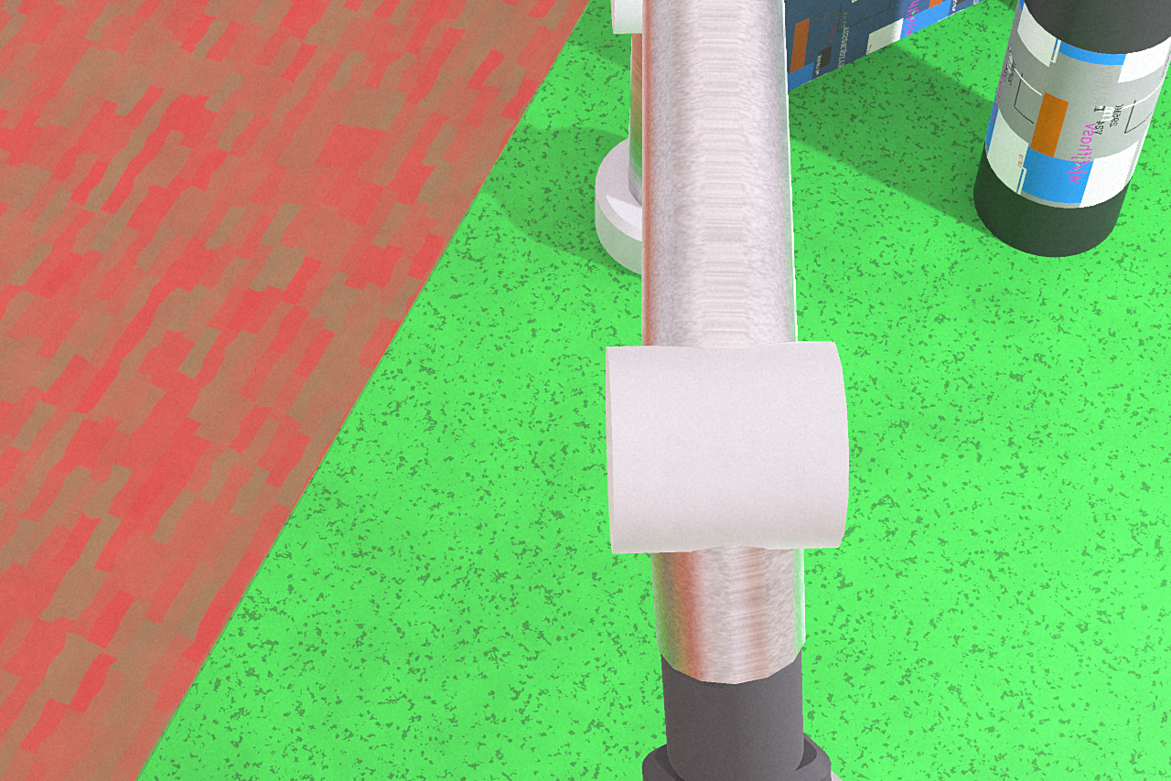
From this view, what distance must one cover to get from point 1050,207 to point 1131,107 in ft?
0.248

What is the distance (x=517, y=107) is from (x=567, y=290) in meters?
1.271

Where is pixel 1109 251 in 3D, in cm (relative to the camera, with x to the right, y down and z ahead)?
(27.0, -7.1, 108.5)

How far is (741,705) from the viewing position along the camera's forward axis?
2.078 ft

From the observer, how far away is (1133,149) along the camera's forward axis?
103.0 cm

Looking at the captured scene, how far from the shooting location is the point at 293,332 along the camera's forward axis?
214.0cm

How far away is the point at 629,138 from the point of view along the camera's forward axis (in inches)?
40.77

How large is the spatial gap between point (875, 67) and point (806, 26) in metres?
0.065

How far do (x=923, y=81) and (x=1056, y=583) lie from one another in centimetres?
31.4

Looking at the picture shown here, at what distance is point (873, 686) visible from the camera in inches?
37.21

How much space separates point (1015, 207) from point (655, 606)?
498 millimetres

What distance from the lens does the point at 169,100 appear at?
231.9cm

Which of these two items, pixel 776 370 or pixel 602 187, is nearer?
pixel 776 370

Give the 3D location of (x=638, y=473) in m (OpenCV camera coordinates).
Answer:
(0.014, 0.023, 0.579)

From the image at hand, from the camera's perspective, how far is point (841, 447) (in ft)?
1.900

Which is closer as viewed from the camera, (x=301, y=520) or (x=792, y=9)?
(x=301, y=520)

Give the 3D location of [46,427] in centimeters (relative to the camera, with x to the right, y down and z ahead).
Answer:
(-53.1, 3.6, 207.5)

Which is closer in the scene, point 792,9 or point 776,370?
point 776,370

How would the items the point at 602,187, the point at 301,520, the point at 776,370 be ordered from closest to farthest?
the point at 776,370, the point at 301,520, the point at 602,187

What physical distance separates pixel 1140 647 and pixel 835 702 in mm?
143

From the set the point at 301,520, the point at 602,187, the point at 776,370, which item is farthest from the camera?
the point at 602,187

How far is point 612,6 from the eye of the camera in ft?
3.120

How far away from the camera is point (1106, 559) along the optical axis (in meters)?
0.982
